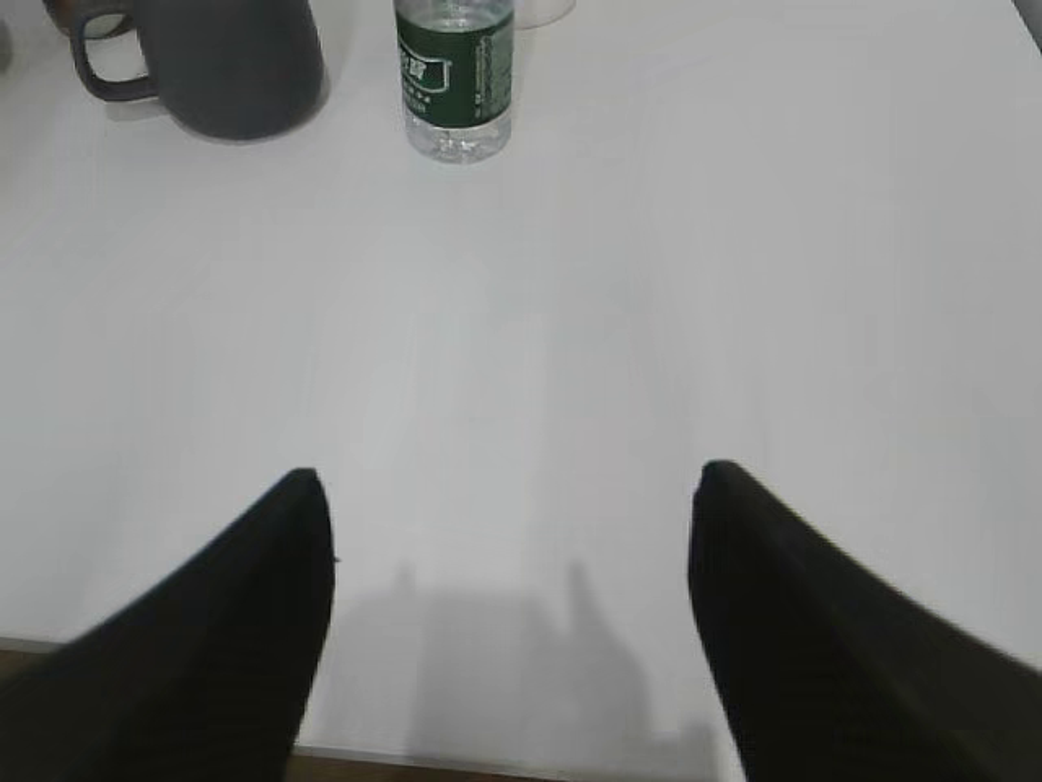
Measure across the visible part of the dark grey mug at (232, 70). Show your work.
True size ≈ 12.1 cm
Edges: (77, 70), (323, 70)
Size in the image = 323 − 77 = 246 px
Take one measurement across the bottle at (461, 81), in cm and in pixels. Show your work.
True size ≈ 5.2 cm
Edges: (402, 81), (510, 81)
Size in the image = 510 − 402 = 108 px
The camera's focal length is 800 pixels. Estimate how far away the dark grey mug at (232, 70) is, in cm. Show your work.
Distance = focal length × true size ÷ size in the image = 800 × 12.1 ÷ 246 = 39.3 cm
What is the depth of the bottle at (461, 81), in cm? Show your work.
Distance = focal length × true size ÷ size in the image = 800 × 5.2 ÷ 108 = 38.5 cm
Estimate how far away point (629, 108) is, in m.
0.448
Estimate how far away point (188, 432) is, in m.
0.319
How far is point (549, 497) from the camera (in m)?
0.308
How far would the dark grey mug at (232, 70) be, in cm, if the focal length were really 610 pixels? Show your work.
Distance = focal length × true size ÷ size in the image = 610 × 12.1 ÷ 246 = 30.0 cm
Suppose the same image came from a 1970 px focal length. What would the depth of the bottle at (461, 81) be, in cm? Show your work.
Distance = focal length × true size ÷ size in the image = 1970 × 5.2 ÷ 108 = 94.9 cm
